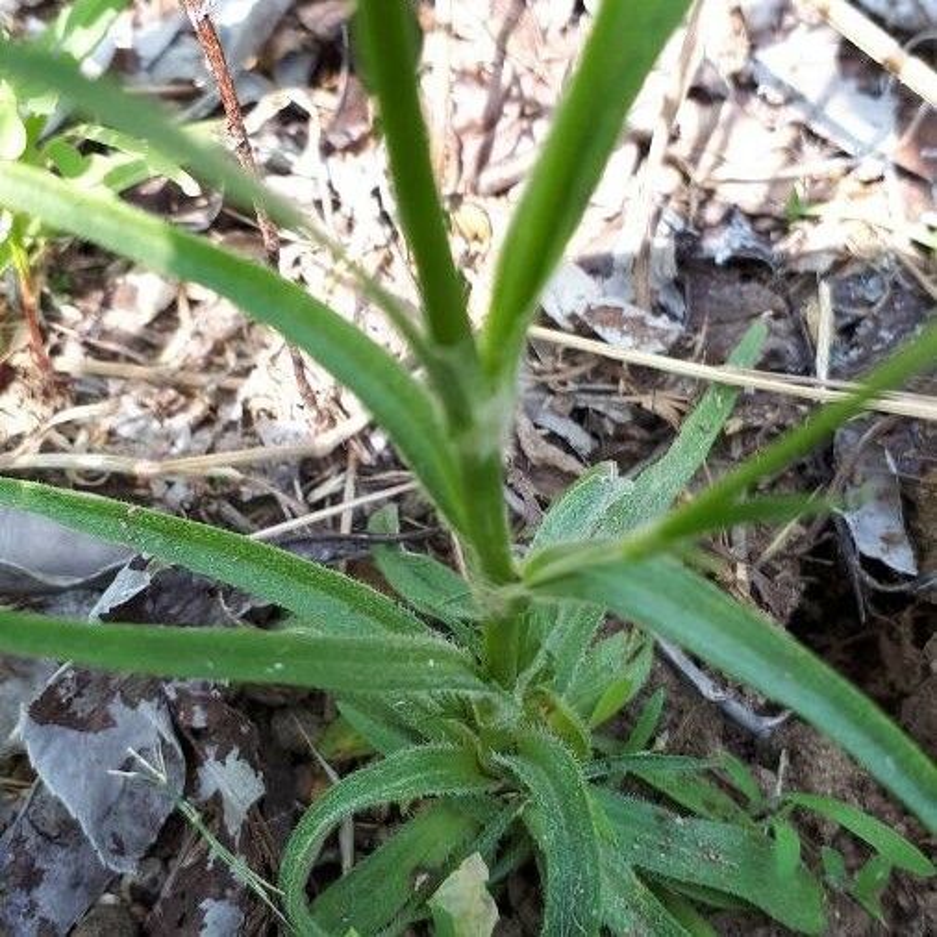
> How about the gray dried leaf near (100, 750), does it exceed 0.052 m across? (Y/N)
N
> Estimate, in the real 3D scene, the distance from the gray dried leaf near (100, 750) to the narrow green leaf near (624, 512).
Somewhere around 0.103 m.
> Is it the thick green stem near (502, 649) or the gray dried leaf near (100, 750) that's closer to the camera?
It looks like the thick green stem is nearer.
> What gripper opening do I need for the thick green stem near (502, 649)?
Around 0.005 m, I'd say.
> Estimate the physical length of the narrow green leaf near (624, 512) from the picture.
I'd guess 0.064 m.
